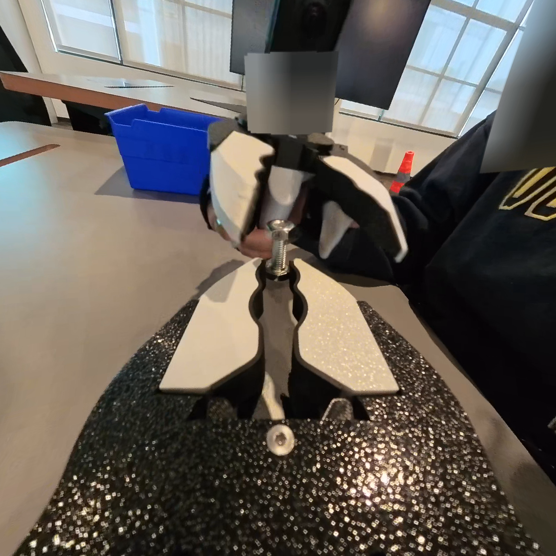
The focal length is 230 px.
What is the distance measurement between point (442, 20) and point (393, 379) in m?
4.96

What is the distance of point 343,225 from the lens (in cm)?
14.7

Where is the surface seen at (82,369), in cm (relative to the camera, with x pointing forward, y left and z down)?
(15.8, 13.3, 6.2)

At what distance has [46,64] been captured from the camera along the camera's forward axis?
285.9cm

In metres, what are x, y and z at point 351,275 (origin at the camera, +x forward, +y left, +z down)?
(0.307, -0.097, -0.004)

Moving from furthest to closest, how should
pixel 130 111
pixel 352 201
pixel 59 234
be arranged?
pixel 130 111 → pixel 59 234 → pixel 352 201

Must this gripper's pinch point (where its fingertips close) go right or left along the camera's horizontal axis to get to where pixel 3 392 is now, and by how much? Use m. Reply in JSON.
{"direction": "left", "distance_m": 0.165}

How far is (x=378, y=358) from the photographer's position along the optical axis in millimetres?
72

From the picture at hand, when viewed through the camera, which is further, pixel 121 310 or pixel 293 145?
pixel 121 310

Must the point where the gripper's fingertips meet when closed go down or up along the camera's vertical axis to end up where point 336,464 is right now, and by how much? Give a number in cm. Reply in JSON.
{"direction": "down", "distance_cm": 4.6}

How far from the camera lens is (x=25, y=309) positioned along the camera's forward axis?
0.609ft

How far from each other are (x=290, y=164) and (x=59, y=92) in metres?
0.76

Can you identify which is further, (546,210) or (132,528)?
(546,210)

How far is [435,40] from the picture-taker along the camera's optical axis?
3.15 meters

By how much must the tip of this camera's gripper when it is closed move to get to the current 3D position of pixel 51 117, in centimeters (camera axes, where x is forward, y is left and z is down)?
(288.7, 293.7, -207.3)

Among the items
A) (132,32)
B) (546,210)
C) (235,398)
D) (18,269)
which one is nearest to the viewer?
(235,398)

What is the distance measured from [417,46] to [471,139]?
4493 mm

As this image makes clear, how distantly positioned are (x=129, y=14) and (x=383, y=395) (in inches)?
178.15

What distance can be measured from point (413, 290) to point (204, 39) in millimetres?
4206

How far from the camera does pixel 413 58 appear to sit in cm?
324.5

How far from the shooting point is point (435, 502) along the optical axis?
0.136 feet

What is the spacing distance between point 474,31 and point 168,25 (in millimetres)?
3991

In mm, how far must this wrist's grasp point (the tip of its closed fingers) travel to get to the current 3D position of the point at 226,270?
138

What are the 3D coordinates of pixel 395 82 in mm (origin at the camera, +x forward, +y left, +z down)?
(2402, -1209, -2015)

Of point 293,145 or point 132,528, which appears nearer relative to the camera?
point 132,528

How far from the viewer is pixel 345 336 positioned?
79 millimetres

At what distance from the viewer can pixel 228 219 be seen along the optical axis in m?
0.09
